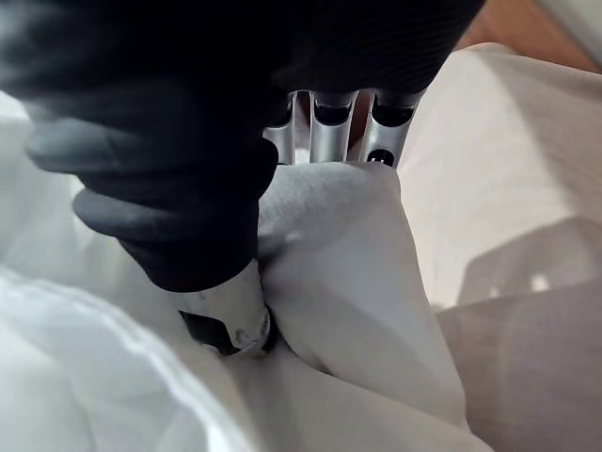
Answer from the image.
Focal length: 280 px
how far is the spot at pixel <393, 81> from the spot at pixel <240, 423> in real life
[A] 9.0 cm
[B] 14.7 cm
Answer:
[A] 9.0 cm
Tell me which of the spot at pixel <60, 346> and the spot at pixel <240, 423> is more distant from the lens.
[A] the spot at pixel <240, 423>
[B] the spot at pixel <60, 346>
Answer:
[B] the spot at pixel <60, 346>
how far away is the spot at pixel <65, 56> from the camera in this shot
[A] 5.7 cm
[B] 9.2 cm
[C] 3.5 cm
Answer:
[C] 3.5 cm
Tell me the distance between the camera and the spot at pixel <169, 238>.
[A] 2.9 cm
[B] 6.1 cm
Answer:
[B] 6.1 cm
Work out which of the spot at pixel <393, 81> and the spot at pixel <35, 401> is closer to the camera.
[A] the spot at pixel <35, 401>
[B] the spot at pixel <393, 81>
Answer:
[B] the spot at pixel <393, 81>
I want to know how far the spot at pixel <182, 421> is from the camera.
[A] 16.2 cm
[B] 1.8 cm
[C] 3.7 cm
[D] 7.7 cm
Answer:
[D] 7.7 cm
